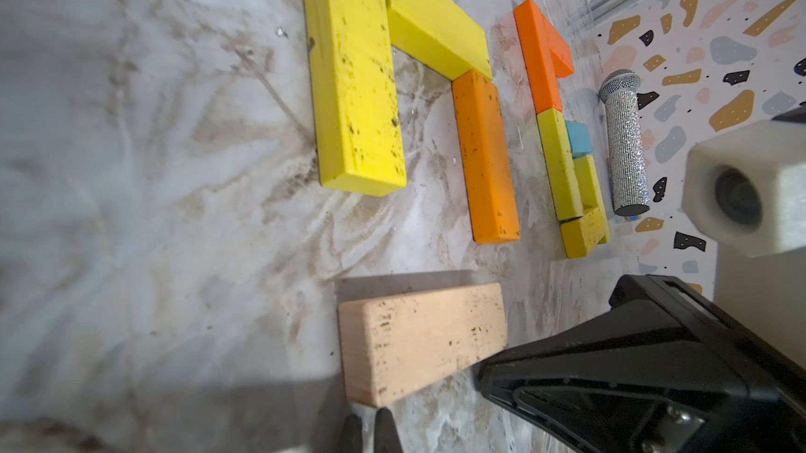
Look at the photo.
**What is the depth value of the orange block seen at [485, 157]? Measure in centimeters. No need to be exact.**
16 cm.

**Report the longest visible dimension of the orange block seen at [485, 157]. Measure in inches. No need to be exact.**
3 in.

